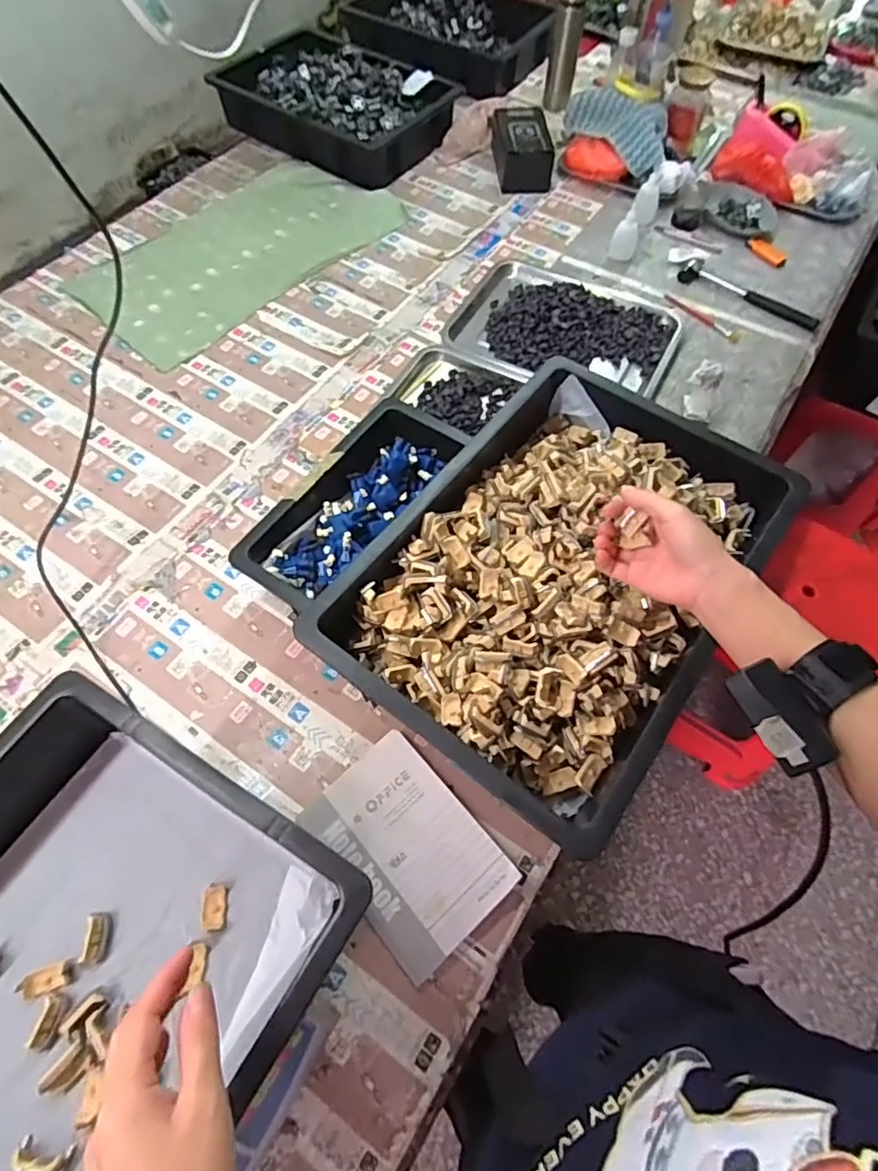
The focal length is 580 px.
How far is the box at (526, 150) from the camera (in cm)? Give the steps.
Edge pixels: (522, 107), (522, 193)
Real size: about 17.9 cm
Apparent size = 193 - 107 = 86 px
Depth = focal length * real size / apparent size = 580 * 17.9 / 86 = 120.7 cm
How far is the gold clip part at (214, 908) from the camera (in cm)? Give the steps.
Edge pixels: (216, 883), (213, 934)
Real size: about 4.1 cm
Apparent size = sqrt((216 - 213)^2 + (934 - 883)^2) = 51 px
Depth = focal length * real size / apparent size = 580 * 4.1 / 51 = 46.6 cm
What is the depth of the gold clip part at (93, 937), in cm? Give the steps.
Edge pixels: (104, 912), (90, 967)
Real size: about 4.5 cm
Apparent size = sqrt((104 - 90)^2 + (967 - 912)^2) = 57 px
Depth = focal length * real size / apparent size = 580 * 4.5 / 57 = 45.8 cm
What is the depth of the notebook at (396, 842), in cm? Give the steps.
Edge pixels: (338, 777), (472, 932)
Real size: about 20.9 cm
Apparent size = sqrt((472 - 338)^2 + (932 - 777)^2) = 205 px
Depth = focal length * real size / apparent size = 580 * 20.9 / 205 = 59.1 cm
